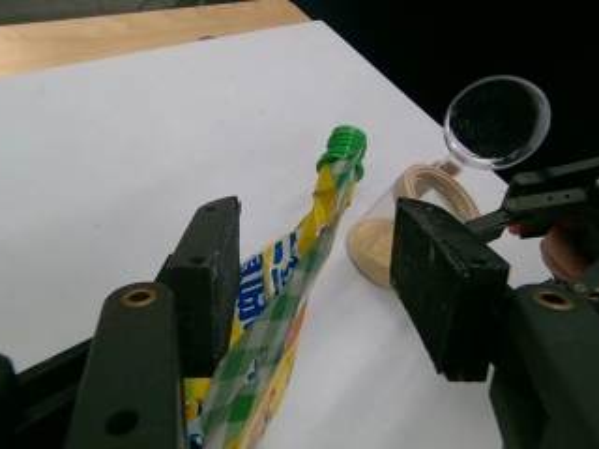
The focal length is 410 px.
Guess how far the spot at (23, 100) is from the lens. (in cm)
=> 32.0
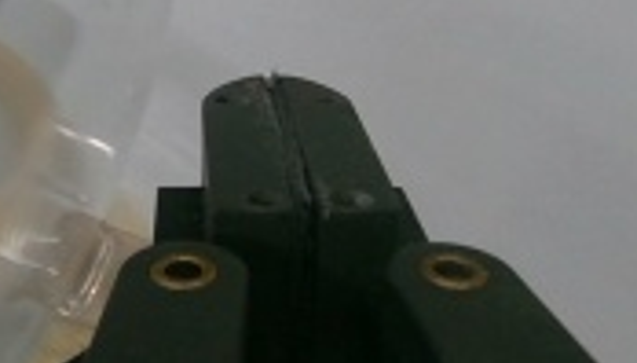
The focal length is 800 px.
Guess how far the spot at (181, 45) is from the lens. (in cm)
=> 26.4
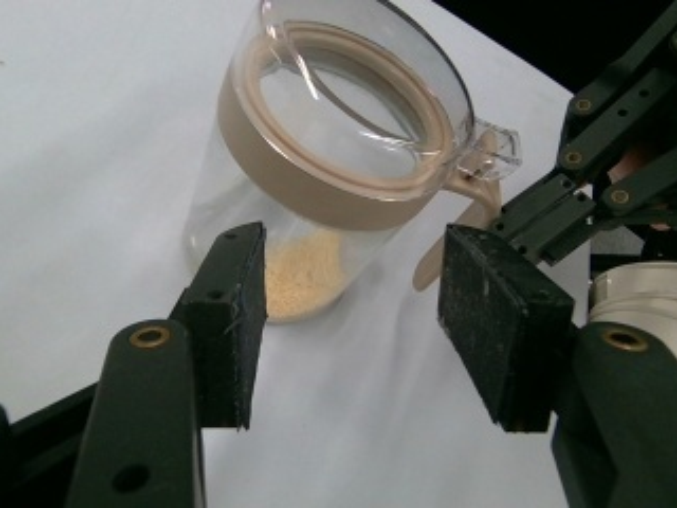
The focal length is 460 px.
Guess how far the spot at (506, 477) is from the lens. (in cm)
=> 21.1
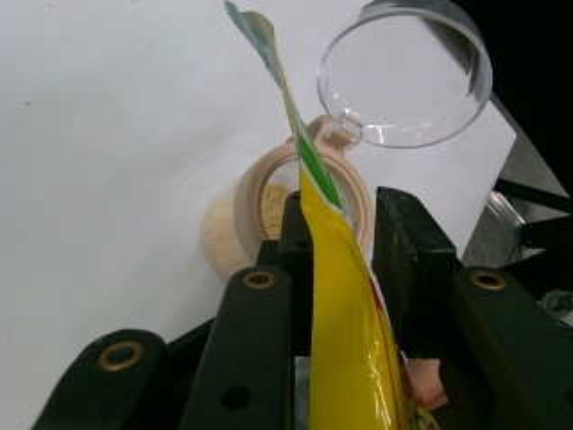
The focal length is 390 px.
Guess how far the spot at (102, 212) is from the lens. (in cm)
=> 25.2
